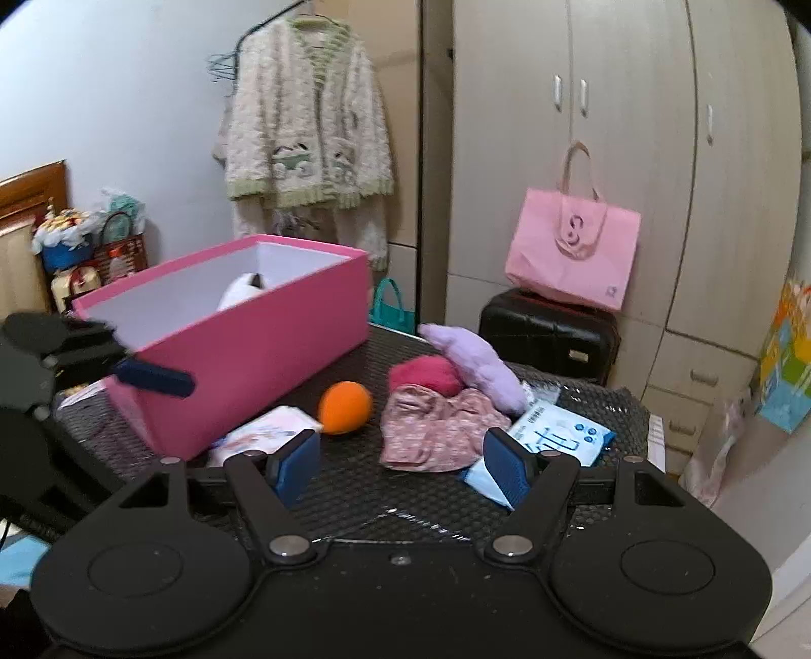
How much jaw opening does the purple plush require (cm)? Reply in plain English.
Around 3.8 cm across.
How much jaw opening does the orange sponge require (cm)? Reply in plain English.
Around 4.5 cm across.
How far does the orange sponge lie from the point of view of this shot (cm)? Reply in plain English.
30.1 cm.
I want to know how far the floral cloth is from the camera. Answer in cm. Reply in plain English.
Looks like 28.1 cm.
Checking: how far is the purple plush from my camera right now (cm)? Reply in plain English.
The camera is 32.0 cm from the purple plush.
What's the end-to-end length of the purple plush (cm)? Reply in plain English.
Around 10.3 cm long.
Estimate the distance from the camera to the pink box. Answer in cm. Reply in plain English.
About 31.9 cm from the camera.
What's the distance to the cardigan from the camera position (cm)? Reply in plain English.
It's 95.1 cm away.
